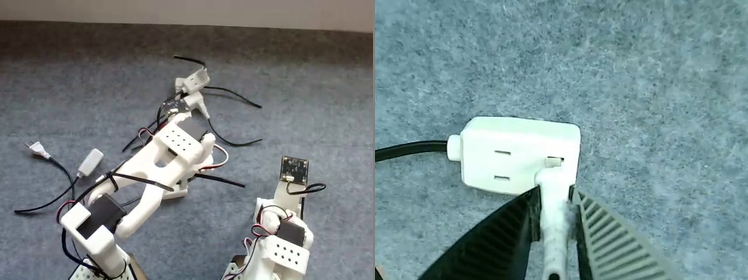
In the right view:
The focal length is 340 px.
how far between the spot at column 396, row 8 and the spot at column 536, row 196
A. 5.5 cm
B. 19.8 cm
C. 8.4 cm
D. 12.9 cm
C.
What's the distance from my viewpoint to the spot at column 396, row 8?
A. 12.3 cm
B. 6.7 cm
A.
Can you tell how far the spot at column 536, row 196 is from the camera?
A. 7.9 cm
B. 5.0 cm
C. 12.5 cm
C.
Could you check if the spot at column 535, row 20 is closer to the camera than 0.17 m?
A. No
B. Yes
B.
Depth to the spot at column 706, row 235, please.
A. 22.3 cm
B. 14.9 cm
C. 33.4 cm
B.
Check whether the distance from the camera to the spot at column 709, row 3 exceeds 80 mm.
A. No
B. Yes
B.
